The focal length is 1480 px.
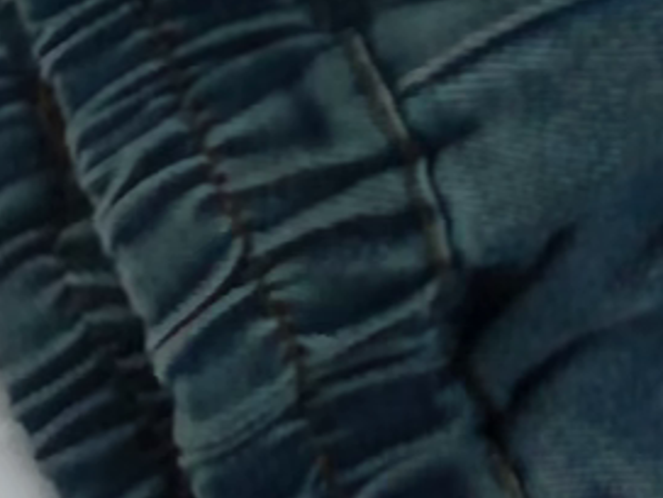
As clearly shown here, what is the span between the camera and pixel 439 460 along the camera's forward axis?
0.624 feet

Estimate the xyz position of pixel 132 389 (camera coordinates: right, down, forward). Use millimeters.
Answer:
(-26, 19, 195)

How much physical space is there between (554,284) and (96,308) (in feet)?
0.194

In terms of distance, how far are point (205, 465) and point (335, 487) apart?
0.016 m

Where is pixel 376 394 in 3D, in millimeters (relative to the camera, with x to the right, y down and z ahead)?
(6, 18, 190)

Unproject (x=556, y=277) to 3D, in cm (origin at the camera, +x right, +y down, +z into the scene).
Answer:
(2.8, 0.3, 19.4)

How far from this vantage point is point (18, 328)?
19.6cm

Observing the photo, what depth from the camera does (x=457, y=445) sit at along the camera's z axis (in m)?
0.191

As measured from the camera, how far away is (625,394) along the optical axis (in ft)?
0.640

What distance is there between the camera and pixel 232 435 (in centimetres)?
18.8

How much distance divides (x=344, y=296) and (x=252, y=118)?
2.6 centimetres

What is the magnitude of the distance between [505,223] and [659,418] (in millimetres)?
31

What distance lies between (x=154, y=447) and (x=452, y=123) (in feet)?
0.187

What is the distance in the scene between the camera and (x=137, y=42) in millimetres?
192

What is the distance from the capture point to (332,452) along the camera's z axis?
18.9 centimetres

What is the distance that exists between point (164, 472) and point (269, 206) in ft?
0.123

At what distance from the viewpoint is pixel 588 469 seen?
0.192 meters

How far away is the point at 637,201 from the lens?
0.641 ft
